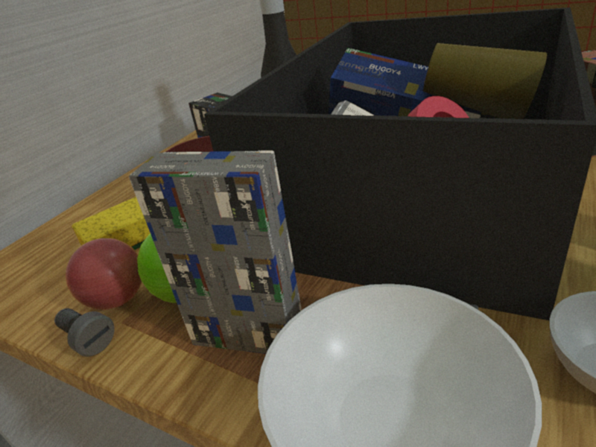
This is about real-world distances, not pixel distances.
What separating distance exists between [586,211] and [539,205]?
0.724ft

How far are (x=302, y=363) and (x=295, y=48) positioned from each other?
3.265 ft

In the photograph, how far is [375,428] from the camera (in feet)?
0.990

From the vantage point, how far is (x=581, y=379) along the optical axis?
0.949 feet

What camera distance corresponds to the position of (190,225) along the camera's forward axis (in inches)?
12.27

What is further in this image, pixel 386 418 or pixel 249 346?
pixel 249 346

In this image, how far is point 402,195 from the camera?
14.01 inches

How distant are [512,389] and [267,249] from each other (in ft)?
0.595

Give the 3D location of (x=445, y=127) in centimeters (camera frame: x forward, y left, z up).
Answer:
(31.1, -10.4, 6.8)

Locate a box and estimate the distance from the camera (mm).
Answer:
(222,243), 314 mm

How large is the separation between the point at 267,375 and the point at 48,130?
0.589 meters

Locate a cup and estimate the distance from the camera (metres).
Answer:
(486,78), 0.439 metres

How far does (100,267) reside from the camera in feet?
1.343

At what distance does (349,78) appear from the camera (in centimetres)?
51.2

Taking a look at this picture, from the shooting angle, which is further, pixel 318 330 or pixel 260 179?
pixel 318 330

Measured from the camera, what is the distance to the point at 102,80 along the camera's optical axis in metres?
0.753

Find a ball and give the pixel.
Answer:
(103, 273)

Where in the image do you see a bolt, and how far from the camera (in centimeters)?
(86, 331), 38.2 centimeters

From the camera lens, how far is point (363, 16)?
102.7 cm

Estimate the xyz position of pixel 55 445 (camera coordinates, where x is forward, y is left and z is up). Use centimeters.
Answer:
(78.3, 43.2, -39.6)

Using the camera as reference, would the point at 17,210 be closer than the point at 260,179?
No
